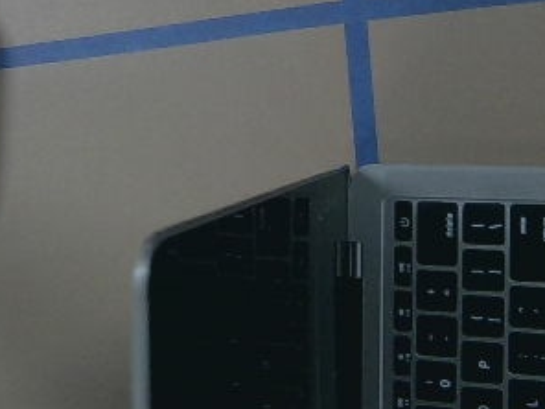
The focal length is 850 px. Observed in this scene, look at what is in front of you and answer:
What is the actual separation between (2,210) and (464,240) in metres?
0.217

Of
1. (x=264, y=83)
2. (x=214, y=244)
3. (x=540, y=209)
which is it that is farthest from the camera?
(x=264, y=83)

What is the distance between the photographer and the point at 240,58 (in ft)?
1.235

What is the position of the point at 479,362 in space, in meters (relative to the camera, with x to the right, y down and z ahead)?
(0.085, 0.064, 0.363)

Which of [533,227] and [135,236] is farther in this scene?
[135,236]

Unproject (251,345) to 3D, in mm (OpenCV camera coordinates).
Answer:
(-6, 38, 235)

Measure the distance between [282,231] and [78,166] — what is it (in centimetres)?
16.9

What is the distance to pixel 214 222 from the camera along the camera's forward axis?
8.34 inches

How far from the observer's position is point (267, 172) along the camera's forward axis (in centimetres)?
38.1

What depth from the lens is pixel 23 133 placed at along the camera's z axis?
40.5 centimetres

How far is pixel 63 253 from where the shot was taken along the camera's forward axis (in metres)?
0.408

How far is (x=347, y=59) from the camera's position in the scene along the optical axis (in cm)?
36.7

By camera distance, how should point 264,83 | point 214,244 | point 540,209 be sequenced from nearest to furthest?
1. point 214,244
2. point 540,209
3. point 264,83

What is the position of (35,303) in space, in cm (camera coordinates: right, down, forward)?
(-11.4, 4.7, 41.4)

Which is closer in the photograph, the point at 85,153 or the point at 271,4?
the point at 271,4

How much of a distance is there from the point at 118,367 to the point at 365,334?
0.120m

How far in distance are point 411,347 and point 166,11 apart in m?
0.182

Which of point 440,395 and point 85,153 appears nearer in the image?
point 440,395

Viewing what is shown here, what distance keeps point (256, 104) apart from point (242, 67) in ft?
0.058

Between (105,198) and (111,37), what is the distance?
0.246 feet

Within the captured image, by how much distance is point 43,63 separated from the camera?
39.9 cm

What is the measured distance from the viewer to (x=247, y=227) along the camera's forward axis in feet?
0.768

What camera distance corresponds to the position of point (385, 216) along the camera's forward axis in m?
0.365
